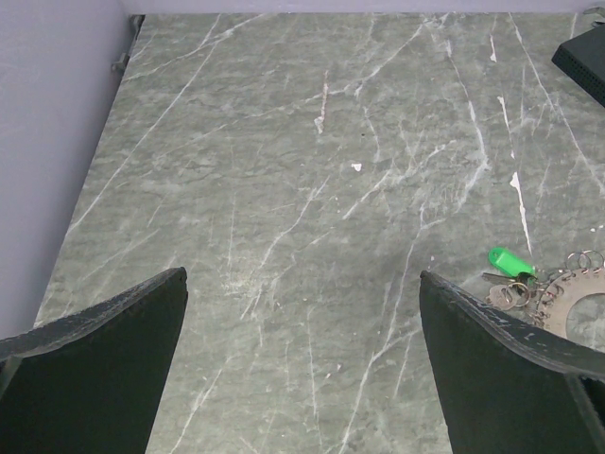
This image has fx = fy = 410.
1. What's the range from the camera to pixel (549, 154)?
18.0 in
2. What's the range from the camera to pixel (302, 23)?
23.1 in
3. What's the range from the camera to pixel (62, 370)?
3.1 in
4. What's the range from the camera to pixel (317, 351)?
15.2 in
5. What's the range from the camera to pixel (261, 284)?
16.5 in
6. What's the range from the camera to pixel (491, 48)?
21.1 in
